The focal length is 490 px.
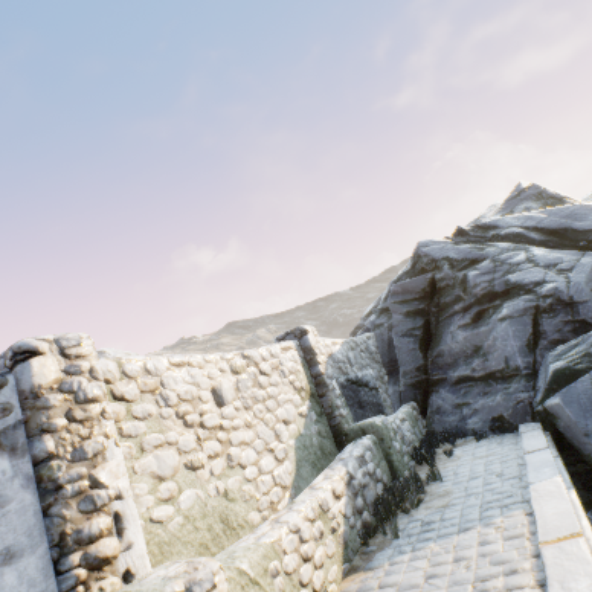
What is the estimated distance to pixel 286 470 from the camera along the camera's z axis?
23.6 feet

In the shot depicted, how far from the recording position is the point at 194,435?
18.5 ft

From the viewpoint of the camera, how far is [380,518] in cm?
708

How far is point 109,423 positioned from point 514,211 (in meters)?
17.2

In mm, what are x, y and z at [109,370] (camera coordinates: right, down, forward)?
(-1862, 727, 4822)

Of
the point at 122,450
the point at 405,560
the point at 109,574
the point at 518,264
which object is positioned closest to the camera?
the point at 109,574

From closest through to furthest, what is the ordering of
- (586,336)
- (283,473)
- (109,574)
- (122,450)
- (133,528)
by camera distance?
(109,574)
(133,528)
(122,450)
(283,473)
(586,336)

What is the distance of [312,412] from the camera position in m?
8.79

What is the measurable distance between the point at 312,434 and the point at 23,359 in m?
5.45

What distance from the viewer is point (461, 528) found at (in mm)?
5850

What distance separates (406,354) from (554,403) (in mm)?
4737

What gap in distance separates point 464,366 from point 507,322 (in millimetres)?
1682

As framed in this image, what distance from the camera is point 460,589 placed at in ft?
14.7

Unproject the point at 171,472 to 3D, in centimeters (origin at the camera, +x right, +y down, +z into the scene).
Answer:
(-129, 179, 507)

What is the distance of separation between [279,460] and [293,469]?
39cm

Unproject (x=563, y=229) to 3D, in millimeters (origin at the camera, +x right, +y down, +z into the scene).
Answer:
(6178, -1560, 11499)

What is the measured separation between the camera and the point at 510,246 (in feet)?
38.2

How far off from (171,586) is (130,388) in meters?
2.15

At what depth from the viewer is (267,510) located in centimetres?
636

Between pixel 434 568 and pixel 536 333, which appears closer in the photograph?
pixel 434 568

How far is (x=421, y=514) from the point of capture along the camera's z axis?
22.4 ft

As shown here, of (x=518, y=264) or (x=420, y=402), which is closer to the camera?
(x=518, y=264)
